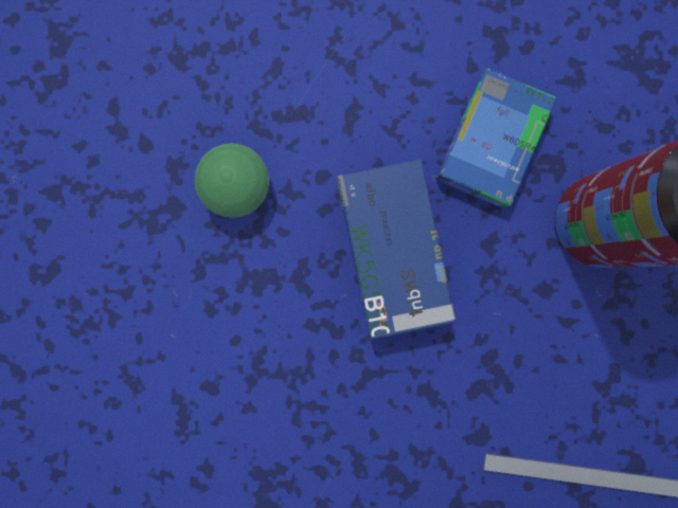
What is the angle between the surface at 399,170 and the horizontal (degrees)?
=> 1
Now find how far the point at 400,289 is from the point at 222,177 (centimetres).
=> 11.0
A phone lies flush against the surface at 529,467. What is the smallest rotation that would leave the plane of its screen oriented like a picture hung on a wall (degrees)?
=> 89
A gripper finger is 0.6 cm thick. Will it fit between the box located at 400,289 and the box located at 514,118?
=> yes
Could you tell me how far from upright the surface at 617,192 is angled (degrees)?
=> 0
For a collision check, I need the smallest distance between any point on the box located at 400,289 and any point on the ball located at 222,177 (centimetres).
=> 3.7
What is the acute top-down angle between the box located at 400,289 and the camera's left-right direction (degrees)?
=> 78
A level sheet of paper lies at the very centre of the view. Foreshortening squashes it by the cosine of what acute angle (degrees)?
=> 2
